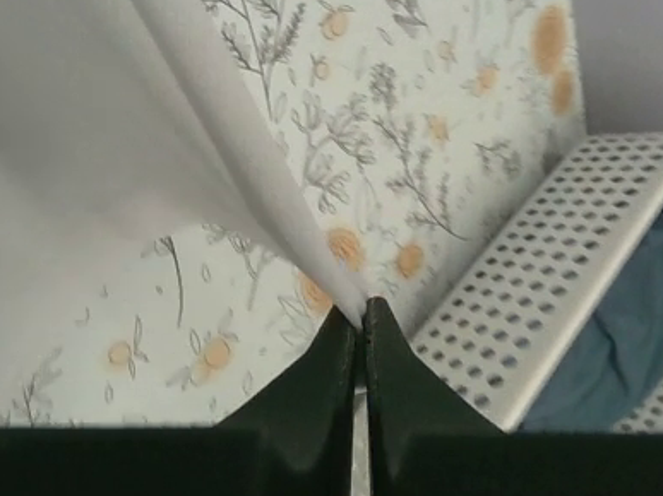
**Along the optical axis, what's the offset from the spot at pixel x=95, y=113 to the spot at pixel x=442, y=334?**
~13.8cm

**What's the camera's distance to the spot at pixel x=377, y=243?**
~32.3cm

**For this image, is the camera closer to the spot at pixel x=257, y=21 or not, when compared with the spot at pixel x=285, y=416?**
no

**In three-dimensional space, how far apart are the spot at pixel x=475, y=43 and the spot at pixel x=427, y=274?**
~12.3cm

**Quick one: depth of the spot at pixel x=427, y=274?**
~36.0cm

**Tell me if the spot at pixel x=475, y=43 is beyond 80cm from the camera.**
no

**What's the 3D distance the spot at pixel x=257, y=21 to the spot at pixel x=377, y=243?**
~12.4cm

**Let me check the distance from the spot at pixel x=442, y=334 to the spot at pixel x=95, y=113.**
~20.4cm

